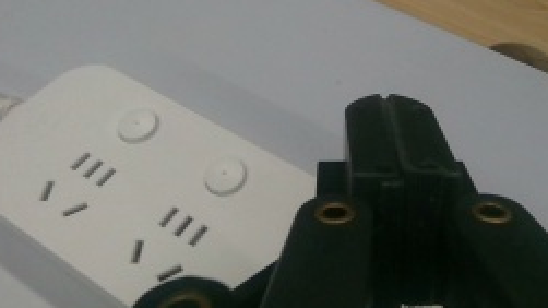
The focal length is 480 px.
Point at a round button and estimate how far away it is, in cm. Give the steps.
Pixel: (225, 173)
Opposite edges: (206, 176), (245, 176)
Span in the image = 245 - 206 = 39 px
True span ≈ 1.4 cm
Distance = focal length × true span / span in the image = 480 × 1.4 / 39 = 17.2 cm
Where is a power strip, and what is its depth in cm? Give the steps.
Pixel: (149, 197)
Opposite edges: (83, 278), (176, 104)
Span in the image = √((176 - 83)² + (278 - 104)²) = 197 px
True span ≈ 6.8 cm
Distance = focal length × true span / span in the image = 480 × 6.8 / 197 = 16.6 cm
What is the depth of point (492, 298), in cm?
5.8
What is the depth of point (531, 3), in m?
0.316
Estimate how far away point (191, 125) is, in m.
0.181
